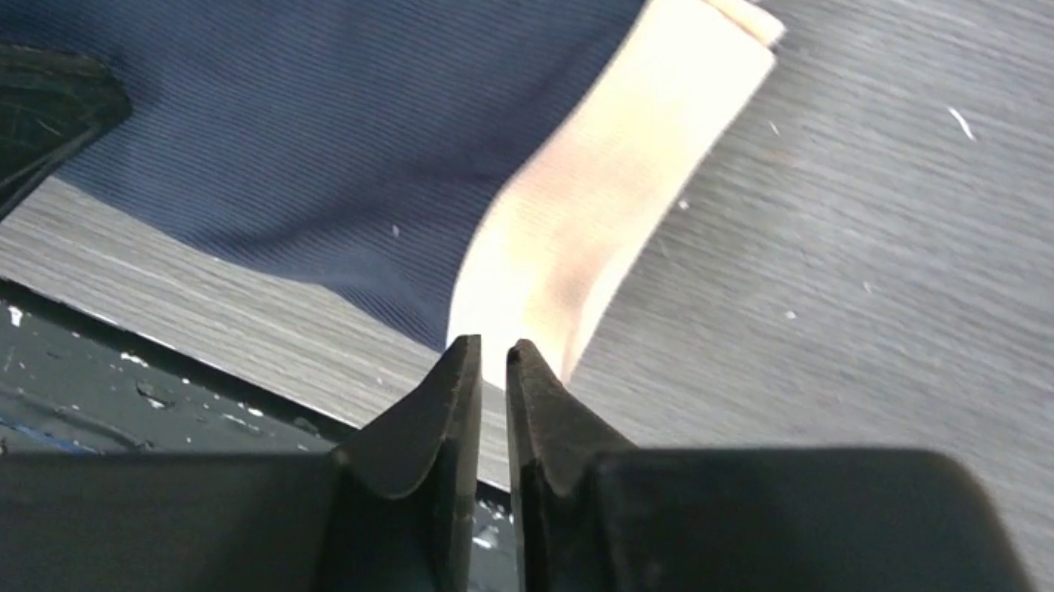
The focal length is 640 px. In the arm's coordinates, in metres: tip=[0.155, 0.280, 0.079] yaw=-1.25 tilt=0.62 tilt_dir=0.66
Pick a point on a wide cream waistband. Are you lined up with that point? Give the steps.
Wide cream waistband: at (578, 209)
Where the gripper would land if it went straight down: (526, 293)
Offset right in the picture ≈ 0.014 m
Offset up in the picture ≈ 0.025 m
Picture right, in the arm's axes = (cos(yaw), sin(yaw)) = (cos(-1.25), sin(-1.25)) = (0.315, -0.949)
Picture up, in the arm's axes = (-sin(yaw), cos(yaw)) = (0.949, 0.315)
Move = offset right × picture right + offset up × picture up = 0.014 × (0.315, -0.949) + 0.025 × (0.949, 0.315) = (0.028, -0.005) m
Goal = tip + move = (0.155, 0.280) + (0.028, -0.005) = (0.183, 0.275) m
Distance to move = √(0.028² + (-0.005)²) = 0.028 m
Lined up (within 0.02 m)? 0.028 ≥ 0.02, so no
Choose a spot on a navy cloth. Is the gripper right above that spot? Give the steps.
Navy cloth: at (356, 54)
Where the gripper would land if it went straight down: (526, 293)
Offset right in the picture ≈ -0.055 m
Offset up in the picture ≈ 0.068 m
Picture right, in the arm's axes = (cos(yaw), sin(yaw)) = (cos(-1.25), sin(-1.25)) = (0.315, -0.949)
Picture up, in the arm's axes = (-sin(yaw), cos(yaw)) = (0.949, 0.315)
Move = offset right × picture right + offset up × picture up = -0.055 × (0.315, -0.949) + 0.068 × (0.949, 0.315) = (0.047, 0.074) m
Goal = tip + move = (0.155, 0.280) + (0.047, 0.074) = (0.202, 0.354) m
Distance to move = √(0.047² + 0.074²) = 0.088 m
Lined up (within 0.02 m)? 0.088 ≥ 0.02, so no
